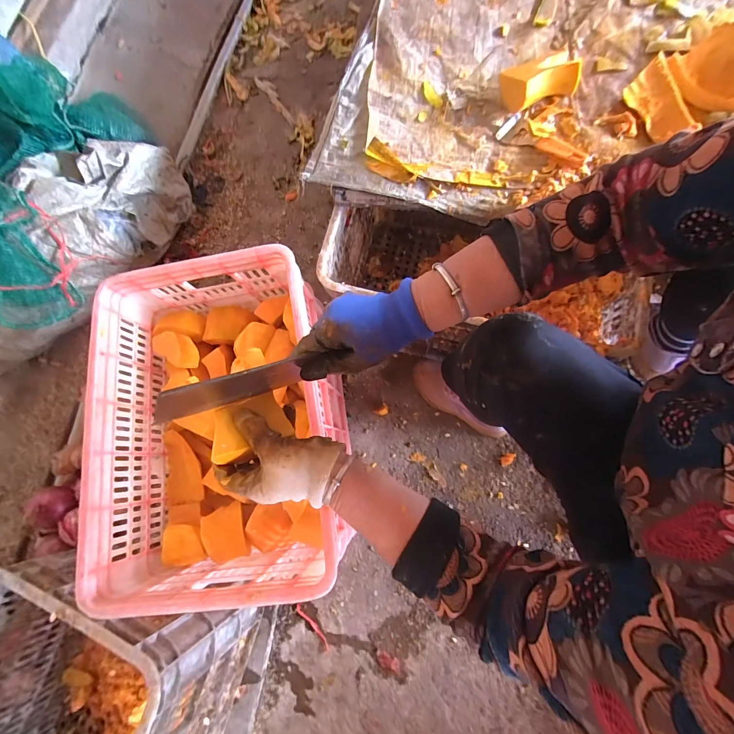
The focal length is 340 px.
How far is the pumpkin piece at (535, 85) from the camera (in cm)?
56.5
